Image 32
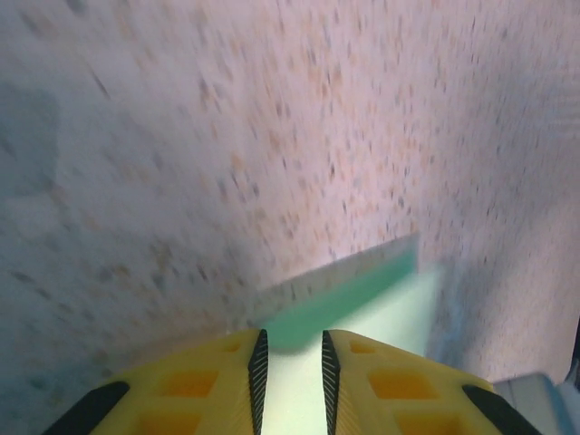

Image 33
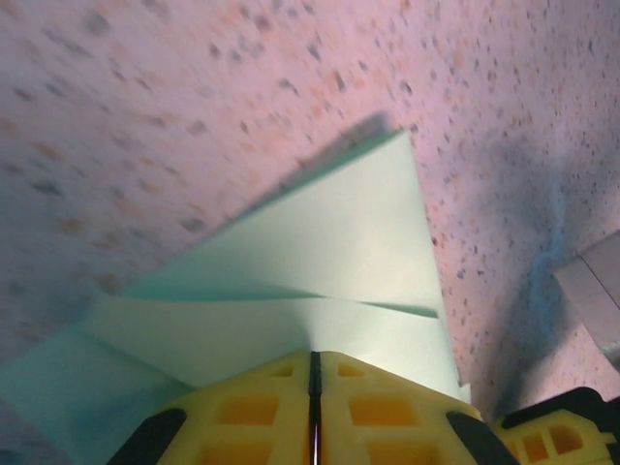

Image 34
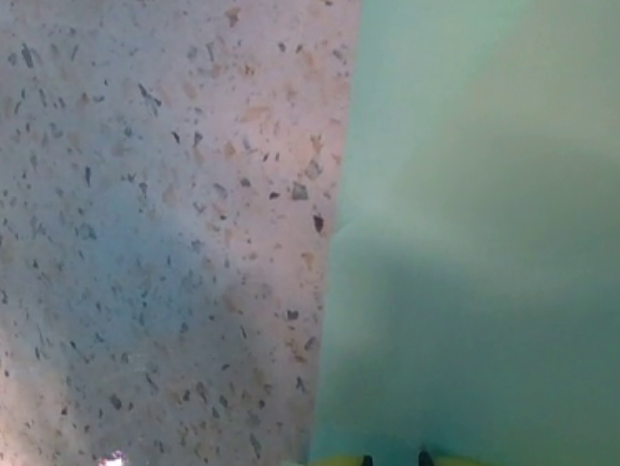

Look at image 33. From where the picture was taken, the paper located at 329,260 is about 92 millimetres away.
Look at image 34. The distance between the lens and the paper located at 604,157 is 68 millimetres.
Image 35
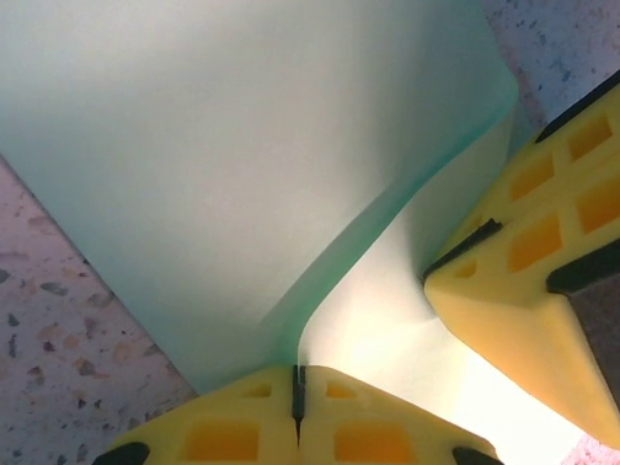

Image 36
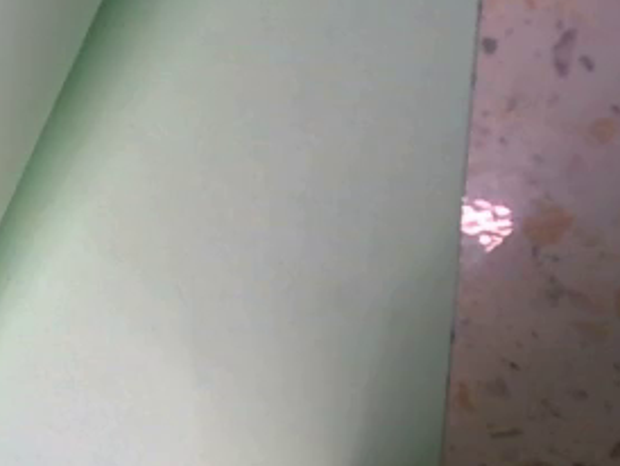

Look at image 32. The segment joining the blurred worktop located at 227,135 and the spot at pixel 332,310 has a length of 73 millimetres.
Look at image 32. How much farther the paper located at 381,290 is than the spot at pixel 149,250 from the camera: 67 millimetres.
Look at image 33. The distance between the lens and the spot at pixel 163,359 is 73 millimetres.
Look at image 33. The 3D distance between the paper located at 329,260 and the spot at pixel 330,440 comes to 43 millimetres.
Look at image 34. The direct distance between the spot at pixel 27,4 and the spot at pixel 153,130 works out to 45 millimetres.
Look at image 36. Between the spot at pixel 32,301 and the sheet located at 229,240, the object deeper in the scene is the spot at pixel 32,301.
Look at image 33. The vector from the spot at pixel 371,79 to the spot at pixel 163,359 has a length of 77 millimetres.
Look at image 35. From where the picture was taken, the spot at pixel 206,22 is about 80 millimetres away.
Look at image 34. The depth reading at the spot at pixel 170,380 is 130 millimetres.
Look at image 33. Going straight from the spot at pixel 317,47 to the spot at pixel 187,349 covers 68 millimetres.
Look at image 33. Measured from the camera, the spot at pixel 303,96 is 80 millimetres away.
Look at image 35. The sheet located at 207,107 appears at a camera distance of 82 millimetres.
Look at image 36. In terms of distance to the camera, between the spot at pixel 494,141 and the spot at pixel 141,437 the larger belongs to the spot at pixel 141,437.
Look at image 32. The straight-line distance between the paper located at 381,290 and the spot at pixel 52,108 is 126 millimetres.
